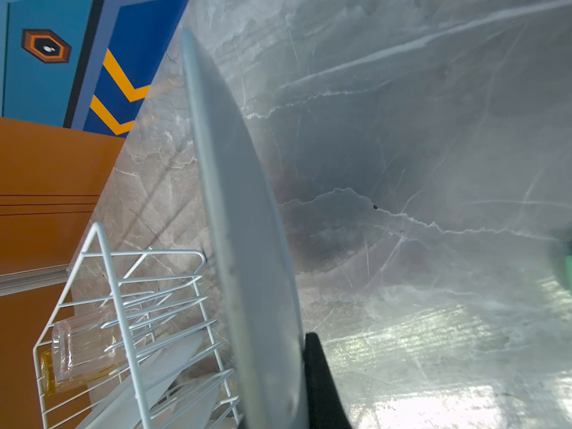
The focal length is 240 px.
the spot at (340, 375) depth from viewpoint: 20 centimeters.
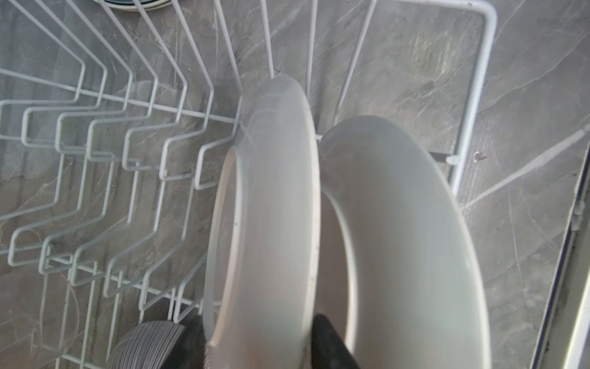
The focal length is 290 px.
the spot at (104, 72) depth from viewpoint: 25 centimeters.
